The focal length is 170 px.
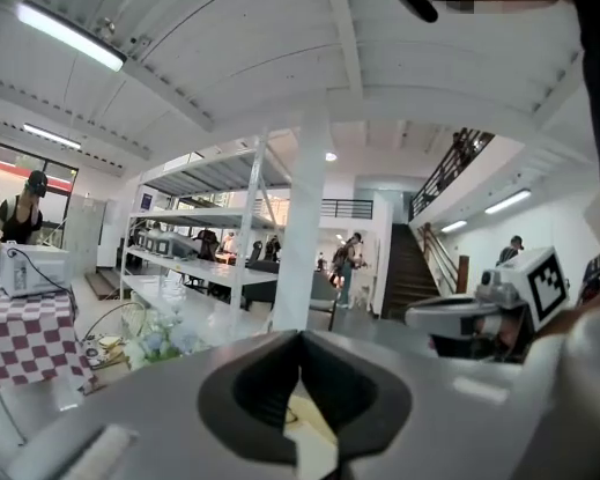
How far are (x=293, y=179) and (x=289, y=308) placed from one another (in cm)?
104.1

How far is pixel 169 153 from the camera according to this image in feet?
8.096

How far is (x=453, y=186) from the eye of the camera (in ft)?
9.346

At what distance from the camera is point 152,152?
263.8 cm

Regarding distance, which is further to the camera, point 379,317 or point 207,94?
point 379,317

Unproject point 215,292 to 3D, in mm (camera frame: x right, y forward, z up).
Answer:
(-1041, 1967, -643)

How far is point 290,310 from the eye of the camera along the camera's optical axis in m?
1.279

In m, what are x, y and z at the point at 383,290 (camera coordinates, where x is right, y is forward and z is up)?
(1.459, 2.824, -0.885)

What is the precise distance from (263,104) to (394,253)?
9.917 ft

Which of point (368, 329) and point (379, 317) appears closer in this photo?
point (368, 329)

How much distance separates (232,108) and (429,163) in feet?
24.597

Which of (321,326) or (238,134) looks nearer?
(238,134)

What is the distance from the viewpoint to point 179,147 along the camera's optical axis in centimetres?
234.8

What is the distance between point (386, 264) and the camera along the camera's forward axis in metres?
2.861

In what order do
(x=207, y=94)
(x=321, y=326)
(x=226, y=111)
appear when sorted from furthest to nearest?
(x=321, y=326), (x=226, y=111), (x=207, y=94)

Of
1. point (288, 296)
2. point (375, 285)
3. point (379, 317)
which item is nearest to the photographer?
point (288, 296)

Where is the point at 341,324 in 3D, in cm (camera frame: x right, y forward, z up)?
(64.9, 250.0, -130.5)

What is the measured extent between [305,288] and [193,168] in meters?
1.404

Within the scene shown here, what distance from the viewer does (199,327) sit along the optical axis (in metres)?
1.080

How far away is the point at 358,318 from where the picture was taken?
9.122ft

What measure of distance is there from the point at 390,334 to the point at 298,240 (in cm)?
204.3

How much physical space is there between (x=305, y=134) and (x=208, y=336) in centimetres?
181.6

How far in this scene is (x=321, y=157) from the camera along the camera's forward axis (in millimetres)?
1409
